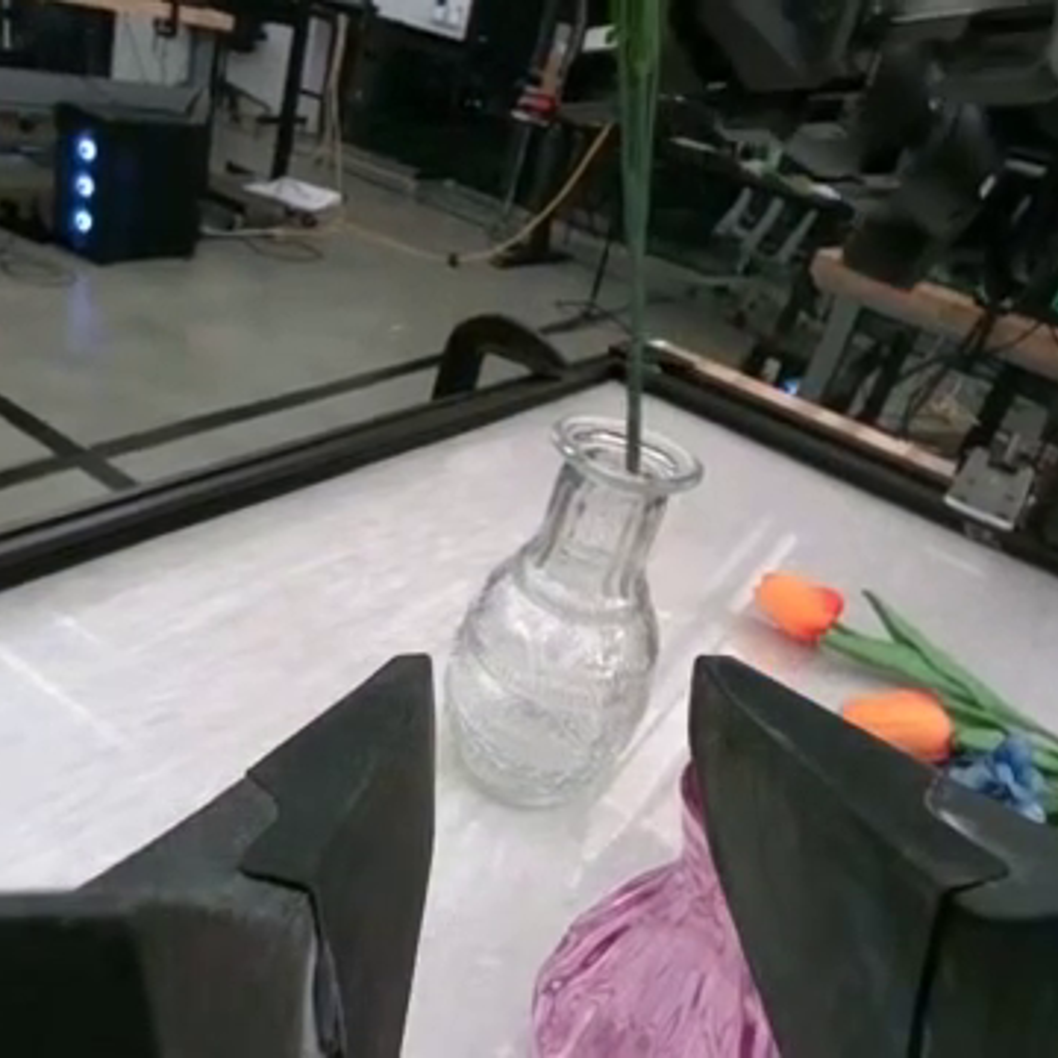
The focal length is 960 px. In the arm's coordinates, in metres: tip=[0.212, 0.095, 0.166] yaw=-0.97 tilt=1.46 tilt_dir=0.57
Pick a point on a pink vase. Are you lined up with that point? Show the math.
Pink vase: at (648, 994)
Going straight down, the gripper lands: below the image
Gap right in the image ~ 0.060 m
Gap up in the image ~ 0.058 m
Image right, in the arm's axes = (cos(yaw), sin(yaw)) = (cos(-0.97), sin(-0.97)) = (0.565, -0.825)
Image up, in the arm's axes = (-sin(yaw), cos(yaw)) = (0.825, 0.565)
Move = gap right * image right + gap up * image up = 0.060 * (0.565, -0.825) + 0.058 * (0.825, 0.565) = (0.082, -0.017) m
Goal = tip + move = (0.212, 0.095) + (0.082, -0.017) = (0.294, 0.078) m
Distance to move = sqrt(0.082**2 + (-0.017)**2) = 0.084 m
Lined up (within 0.02 m)? 0.084 >= 0.02, so no
